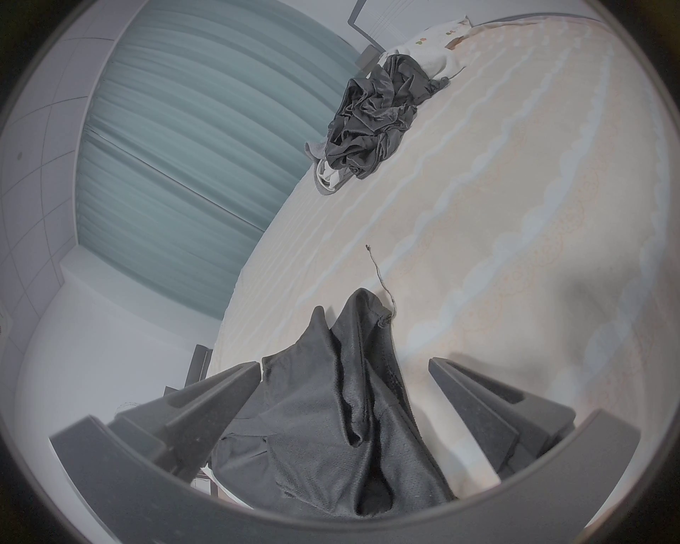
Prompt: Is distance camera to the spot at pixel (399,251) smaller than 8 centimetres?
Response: no

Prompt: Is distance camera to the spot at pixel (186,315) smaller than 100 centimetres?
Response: no

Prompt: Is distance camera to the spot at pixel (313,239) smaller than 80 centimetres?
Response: yes

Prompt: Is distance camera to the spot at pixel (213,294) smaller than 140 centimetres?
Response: no

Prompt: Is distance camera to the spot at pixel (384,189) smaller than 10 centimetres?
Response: no

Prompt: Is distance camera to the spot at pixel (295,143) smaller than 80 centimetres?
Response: no

